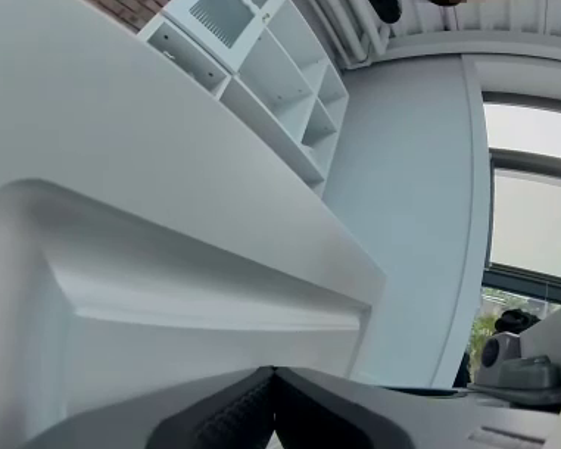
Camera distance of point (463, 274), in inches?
about 36.1in
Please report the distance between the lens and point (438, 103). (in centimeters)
about 136.5cm
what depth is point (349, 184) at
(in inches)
about 59.0in
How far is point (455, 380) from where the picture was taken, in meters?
about 0.749m
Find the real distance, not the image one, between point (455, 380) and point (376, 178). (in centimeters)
about 124.3cm
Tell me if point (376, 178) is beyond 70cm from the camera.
yes
